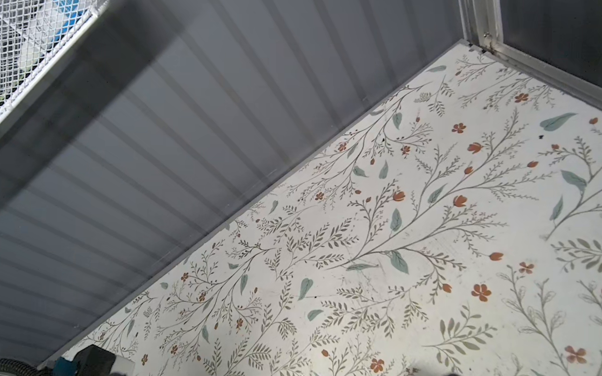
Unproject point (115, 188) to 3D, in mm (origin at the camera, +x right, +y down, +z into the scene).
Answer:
(-321, 2, 523)

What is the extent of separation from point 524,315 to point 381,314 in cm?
13.3

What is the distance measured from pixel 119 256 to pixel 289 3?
0.537 m

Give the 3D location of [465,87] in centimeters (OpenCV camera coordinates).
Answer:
(23.5, -13.3, 47.5)

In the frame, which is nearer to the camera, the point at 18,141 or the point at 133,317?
the point at 18,141

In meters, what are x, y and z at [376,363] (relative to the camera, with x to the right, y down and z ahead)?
(0.081, 0.179, 0.333)

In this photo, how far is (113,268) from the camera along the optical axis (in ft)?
2.050

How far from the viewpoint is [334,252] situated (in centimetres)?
43.8

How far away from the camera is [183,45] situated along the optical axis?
434 mm

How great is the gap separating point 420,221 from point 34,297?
0.754m

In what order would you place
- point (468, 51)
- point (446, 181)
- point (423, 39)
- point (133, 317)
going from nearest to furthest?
1. point (446, 181)
2. point (468, 51)
3. point (423, 39)
4. point (133, 317)

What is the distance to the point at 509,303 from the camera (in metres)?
0.305

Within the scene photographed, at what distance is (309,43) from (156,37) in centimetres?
21.5

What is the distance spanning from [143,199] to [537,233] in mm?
571

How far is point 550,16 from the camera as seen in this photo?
0.430 metres

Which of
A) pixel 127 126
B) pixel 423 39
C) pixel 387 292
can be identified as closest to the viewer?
pixel 387 292

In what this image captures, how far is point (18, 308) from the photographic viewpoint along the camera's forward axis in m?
0.611

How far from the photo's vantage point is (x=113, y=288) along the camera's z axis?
65.8cm

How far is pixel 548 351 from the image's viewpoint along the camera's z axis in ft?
0.891

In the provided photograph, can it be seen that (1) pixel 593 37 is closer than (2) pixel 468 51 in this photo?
Yes

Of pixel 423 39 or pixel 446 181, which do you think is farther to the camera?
pixel 423 39

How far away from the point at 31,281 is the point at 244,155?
1.599 feet

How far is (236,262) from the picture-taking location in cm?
52.9
